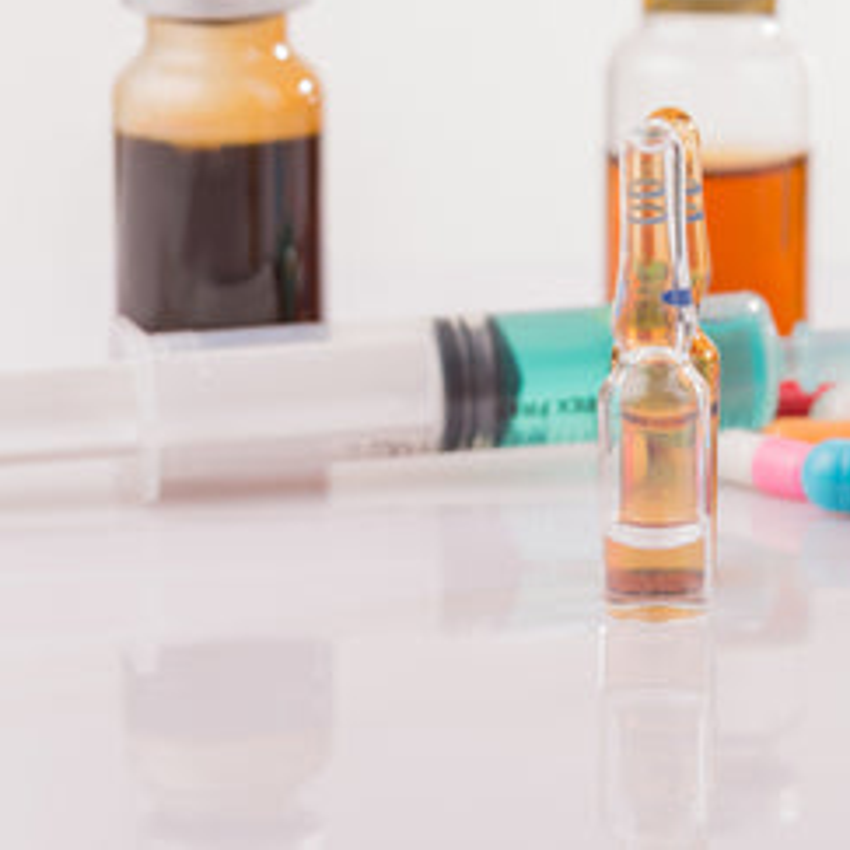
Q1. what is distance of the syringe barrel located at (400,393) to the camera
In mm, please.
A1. 508

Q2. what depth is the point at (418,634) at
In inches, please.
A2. 18.3

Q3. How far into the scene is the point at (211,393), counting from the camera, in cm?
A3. 50.4

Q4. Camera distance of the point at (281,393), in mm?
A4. 506

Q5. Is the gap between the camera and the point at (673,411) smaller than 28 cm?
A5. No.

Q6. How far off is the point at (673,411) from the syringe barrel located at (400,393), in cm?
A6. 5.8

